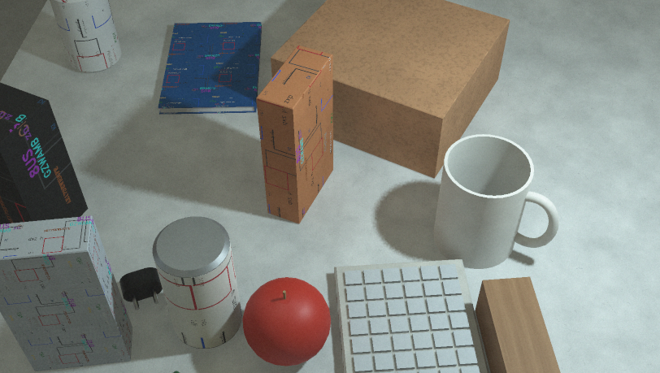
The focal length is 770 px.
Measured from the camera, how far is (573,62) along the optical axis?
1.007 m

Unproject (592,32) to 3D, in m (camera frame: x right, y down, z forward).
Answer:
(0.359, -0.211, 1.051)

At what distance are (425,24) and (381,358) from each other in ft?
1.362

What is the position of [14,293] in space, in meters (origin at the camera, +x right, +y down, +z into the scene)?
(-0.254, 0.086, 0.617)

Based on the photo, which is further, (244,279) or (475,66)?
(475,66)

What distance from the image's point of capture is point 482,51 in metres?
0.874

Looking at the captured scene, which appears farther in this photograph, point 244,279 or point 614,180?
point 614,180

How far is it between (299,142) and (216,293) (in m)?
0.173

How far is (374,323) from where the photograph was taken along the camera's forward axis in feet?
2.361

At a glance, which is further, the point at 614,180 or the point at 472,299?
the point at 614,180

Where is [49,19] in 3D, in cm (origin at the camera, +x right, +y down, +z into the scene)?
(-39.6, -23.6, 108.0)

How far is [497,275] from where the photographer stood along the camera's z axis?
2.547 ft

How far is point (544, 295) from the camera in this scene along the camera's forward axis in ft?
2.493

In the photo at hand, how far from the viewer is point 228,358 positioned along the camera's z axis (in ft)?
2.343

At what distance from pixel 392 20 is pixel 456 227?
0.966 ft

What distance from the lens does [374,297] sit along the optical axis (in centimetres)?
73.9

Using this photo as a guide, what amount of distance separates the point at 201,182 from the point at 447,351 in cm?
34.1

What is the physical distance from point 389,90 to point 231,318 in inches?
11.84

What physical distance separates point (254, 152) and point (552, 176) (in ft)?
1.128

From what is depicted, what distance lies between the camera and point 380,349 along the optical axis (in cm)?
70.1

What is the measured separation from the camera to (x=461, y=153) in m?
0.767
